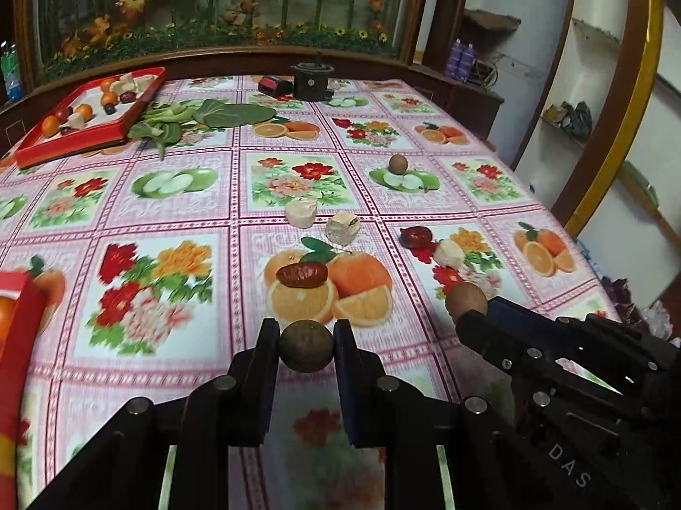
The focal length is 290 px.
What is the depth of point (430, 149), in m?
0.34
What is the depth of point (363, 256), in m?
0.20
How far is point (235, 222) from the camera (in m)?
0.21
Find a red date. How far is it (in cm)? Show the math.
Pixel: (310, 274)
Opposite edges: (275, 274), (327, 274)
Size in the image = 327 - 275 = 52 px
True size ≈ 3.3 cm
Distance from the camera = focal length * true size / size in the image = 290 * 3.3 / 52 = 18.4 cm
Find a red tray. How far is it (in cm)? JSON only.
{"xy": [117, 137], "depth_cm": 27.1}
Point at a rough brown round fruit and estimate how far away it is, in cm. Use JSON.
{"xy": [305, 345], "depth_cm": 10.3}
